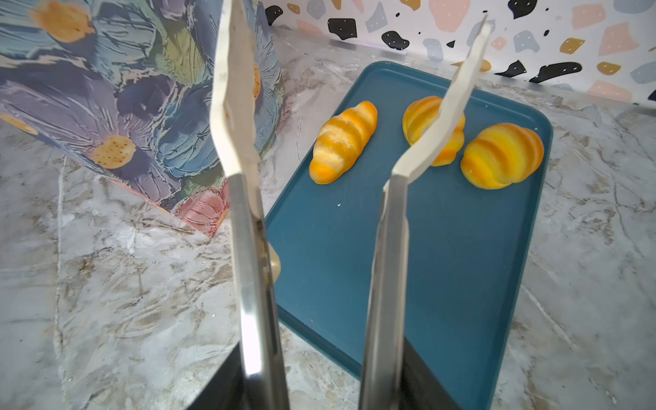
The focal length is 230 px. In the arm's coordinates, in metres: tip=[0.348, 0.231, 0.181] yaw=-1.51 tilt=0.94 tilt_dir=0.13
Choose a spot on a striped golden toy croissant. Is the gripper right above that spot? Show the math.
Striped golden toy croissant: pixel (344, 134)
Going straight down, the gripper lands at: (334, 330)
Gap right in the image ≈ 0.020 m
Gap up in the image ≈ 0.204 m
Image right, in the arm's axes = (cos(yaw), sin(yaw)) = (cos(-1.51), sin(-1.51)) = (0.061, -0.998)
Image up, in the arm's axes = (-sin(yaw), cos(yaw)) = (0.998, 0.061)
Move = gap right * image right + gap up * image up = 0.020 * (0.061, -0.998) + 0.204 * (0.998, 0.061) = (0.205, -0.008) m
Target = tip + move = (0.348, 0.231) + (0.205, -0.008) = (0.553, 0.223) m
Length of the move = sqrt(0.205^2 + (-0.008)^2) = 0.205 m
Lined up (within 0.02 m)? 0.205 >= 0.02, so no
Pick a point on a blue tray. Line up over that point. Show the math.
Blue tray: pixel (470, 225)
Going straight down, the gripper lands at: (334, 330)
Gap right in the image ≈ 0.159 m
Gap up in the image ≈ 0.100 m
Image right, in the arm's axes = (cos(yaw), sin(yaw)) = (cos(-1.51), sin(-1.51)) = (0.061, -0.998)
Image up, in the arm's axes = (-sin(yaw), cos(yaw)) = (0.998, 0.061)
Move = gap right * image right + gap up * image up = 0.159 * (0.061, -0.998) + 0.100 * (0.998, 0.061) = (0.109, -0.153) m
Target = tip + move = (0.348, 0.231) + (0.109, -0.153) = (0.457, 0.078) m
Length of the move = sqrt(0.109^2 + (-0.153)^2) = 0.188 m
Lined up already (within 0.02 m)? 0.188 >= 0.02, so no
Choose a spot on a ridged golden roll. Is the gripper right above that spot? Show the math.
Ridged golden roll: pixel (502, 157)
Going straight down, the gripper lands at: (334, 330)
Gap right in the image ≈ 0.189 m
Gap up in the image ≈ 0.157 m
Image right, in the arm's axes = (cos(yaw), sin(yaw)) = (cos(-1.51), sin(-1.51)) = (0.061, -0.998)
Image up, in the arm's axes = (-sin(yaw), cos(yaw)) = (0.998, 0.061)
Move = gap right * image right + gap up * image up = 0.189 * (0.061, -0.998) + 0.157 * (0.998, 0.061) = (0.168, -0.179) m
Target = tip + move = (0.348, 0.231) + (0.168, -0.179) = (0.516, 0.052) m
Length of the move = sqrt(0.168^2 + (-0.179)^2) = 0.245 m
Lined up (within 0.02 m)? 0.245 >= 0.02, so no
